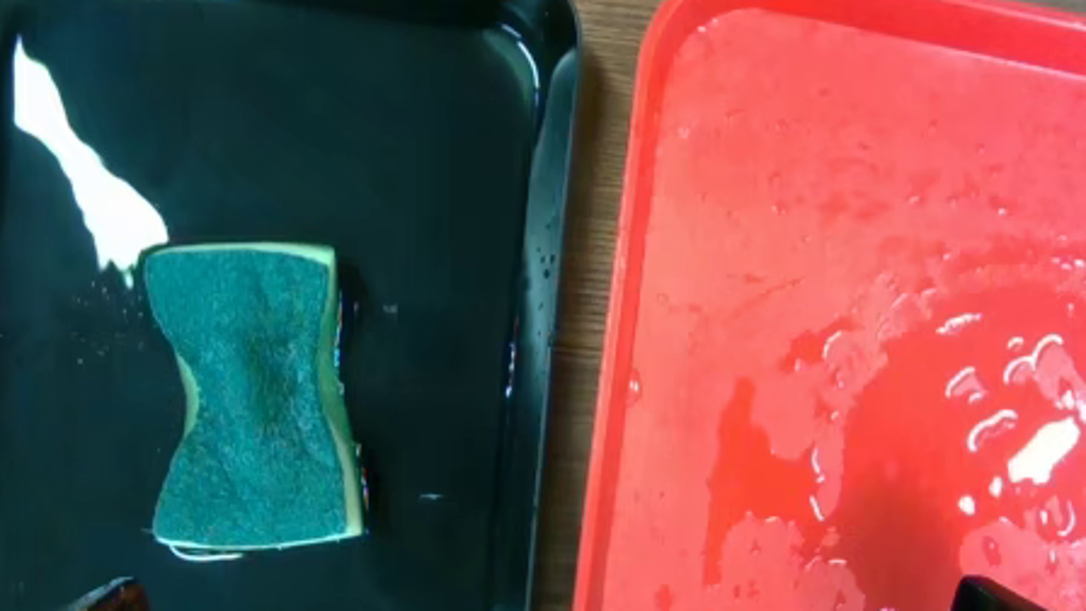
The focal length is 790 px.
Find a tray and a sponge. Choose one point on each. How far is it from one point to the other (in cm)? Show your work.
Tray: at (313, 73), depth ~ 25.3 cm
Sponge: at (265, 490), depth ~ 22.6 cm
Gap in the image plane ~ 12.9 cm
Depth gap = 25.3 - 22.6 = 2.7 cm
Total distance = sqrt(gap in the image plane**2 + depth gap**2) = sqrt(12.9**2 + 2.7**2) = 13.2 cm
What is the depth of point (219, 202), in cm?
24.9
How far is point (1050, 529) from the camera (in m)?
0.298
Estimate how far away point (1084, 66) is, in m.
0.294
